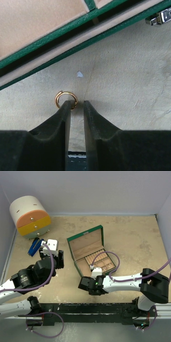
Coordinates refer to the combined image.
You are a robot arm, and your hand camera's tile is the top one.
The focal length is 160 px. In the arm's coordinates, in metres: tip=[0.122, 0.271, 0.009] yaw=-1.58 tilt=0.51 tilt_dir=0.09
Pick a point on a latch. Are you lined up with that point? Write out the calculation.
Latch: at (170, 13)
Where the gripper would land: (77, 102)
Gap right in the image ≈ 0.044 m
Gap up in the image ≈ 0.075 m
Image right, in the arm's axes = (cos(yaw), sin(yaw)) = (cos(-1.58), sin(-1.58)) = (-0.009, -1.000)
Image up, in the arm's axes = (-sin(yaw), cos(yaw)) = (1.000, -0.009)
Move = gap right * image right + gap up * image up = 0.044 * (-0.009, -1.000) + 0.075 * (1.000, -0.009) = (0.075, -0.045) m
Goal = tip + move = (0.122, 0.271) + (0.075, -0.045) = (0.197, 0.226) m
Distance to move = sqrt(0.075^2 + (-0.045)^2) = 0.087 m
Lined up (within 0.02 m)? 0.087 >= 0.02, so no
